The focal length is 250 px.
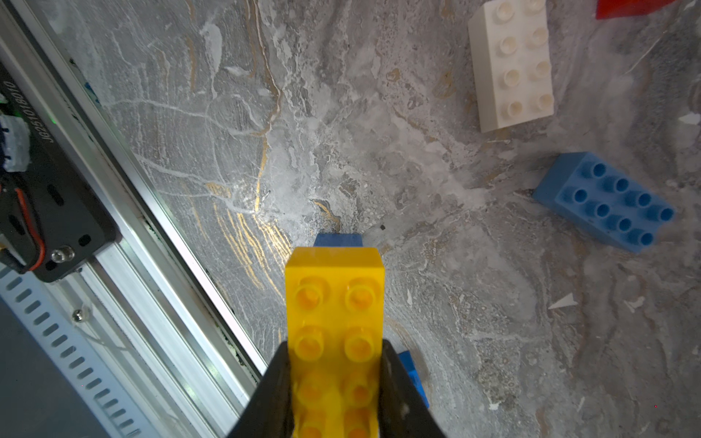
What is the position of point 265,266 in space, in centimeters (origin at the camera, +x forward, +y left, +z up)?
(18.5, 5.4, -3.5)

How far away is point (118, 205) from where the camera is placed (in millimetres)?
178

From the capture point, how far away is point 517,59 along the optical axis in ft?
0.46

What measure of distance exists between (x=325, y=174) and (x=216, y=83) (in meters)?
0.09

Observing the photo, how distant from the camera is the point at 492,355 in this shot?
19.1cm

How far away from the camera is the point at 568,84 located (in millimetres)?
159

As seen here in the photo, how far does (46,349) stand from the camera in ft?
0.67

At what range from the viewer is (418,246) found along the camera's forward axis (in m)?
0.18

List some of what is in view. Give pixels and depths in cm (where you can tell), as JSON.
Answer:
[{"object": "blue brick", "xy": [338, 240]}, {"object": "yellow brick", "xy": [334, 288], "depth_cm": 7.7}]

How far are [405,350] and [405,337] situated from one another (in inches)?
0.43

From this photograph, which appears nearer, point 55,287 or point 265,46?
point 265,46

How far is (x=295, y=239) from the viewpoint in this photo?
7.10 inches

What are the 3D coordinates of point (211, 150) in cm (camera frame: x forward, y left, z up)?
(17.2, 8.8, 4.3)

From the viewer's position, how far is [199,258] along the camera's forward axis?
186mm

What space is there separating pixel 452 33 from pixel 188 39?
0.562 ft

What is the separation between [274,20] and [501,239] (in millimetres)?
207

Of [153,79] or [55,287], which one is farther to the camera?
[55,287]

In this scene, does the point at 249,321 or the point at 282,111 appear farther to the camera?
the point at 249,321
